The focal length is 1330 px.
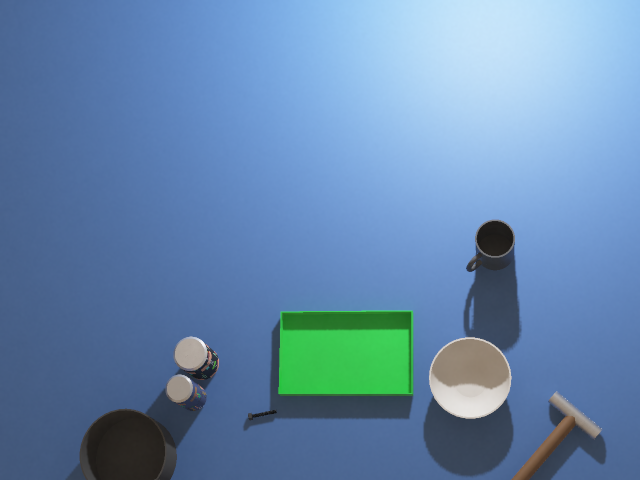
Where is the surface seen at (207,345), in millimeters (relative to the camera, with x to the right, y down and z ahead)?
(-218, 205, 2582)

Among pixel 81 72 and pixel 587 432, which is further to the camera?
pixel 81 72

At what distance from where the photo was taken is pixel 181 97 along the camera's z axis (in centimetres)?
279.8

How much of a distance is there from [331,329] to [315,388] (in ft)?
0.396

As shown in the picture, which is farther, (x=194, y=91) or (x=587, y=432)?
(x=194, y=91)

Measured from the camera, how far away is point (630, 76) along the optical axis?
8.808 feet

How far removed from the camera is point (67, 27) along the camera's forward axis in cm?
287.3

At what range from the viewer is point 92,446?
2.595 meters

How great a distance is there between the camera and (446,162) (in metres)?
2.688

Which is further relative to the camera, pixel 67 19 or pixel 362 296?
pixel 67 19

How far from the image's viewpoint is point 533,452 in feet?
8.273

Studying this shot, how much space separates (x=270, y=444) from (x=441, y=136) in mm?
708

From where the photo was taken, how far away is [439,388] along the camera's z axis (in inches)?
100.51

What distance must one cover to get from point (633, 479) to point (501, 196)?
1.981ft

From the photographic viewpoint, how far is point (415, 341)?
260.4 cm

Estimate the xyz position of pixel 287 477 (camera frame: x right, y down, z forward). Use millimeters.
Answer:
(-63, 459, 2569)

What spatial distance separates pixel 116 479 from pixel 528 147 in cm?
105.0
